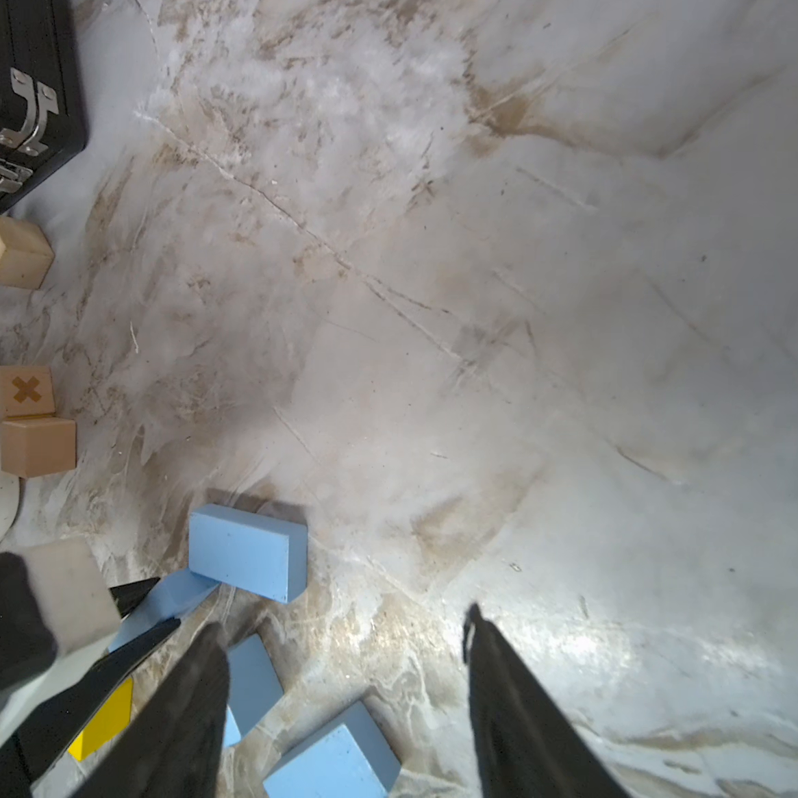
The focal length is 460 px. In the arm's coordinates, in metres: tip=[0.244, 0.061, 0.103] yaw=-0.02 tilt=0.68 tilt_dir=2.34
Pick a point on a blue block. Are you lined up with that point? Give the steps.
Blue block: pixel (251, 551)
Spot straight below the gripper: (472, 529)
Offset right in the image ≈ -0.095 m
Offset up in the image ≈ -0.020 m
Image right, in the arm's axes = (cos(yaw), sin(yaw)) = (cos(-0.02), sin(-0.02)) = (1.000, -0.020)
Image up, in the arm's axes = (-sin(yaw), cos(yaw)) = (0.020, 1.000)
Move = offset right · image right + offset up · image up = -0.095 · (1.000, -0.020) + (-0.020) · (0.020, 1.000) = (-0.095, -0.018) m
Target = tip + move = (0.244, 0.061) + (-0.095, -0.018) = (0.149, 0.043) m
Distance to move = √((-0.095)² + (-0.018)²) = 0.097 m
Lined up (within 0.02 m)? 0.097 ≥ 0.02, so no
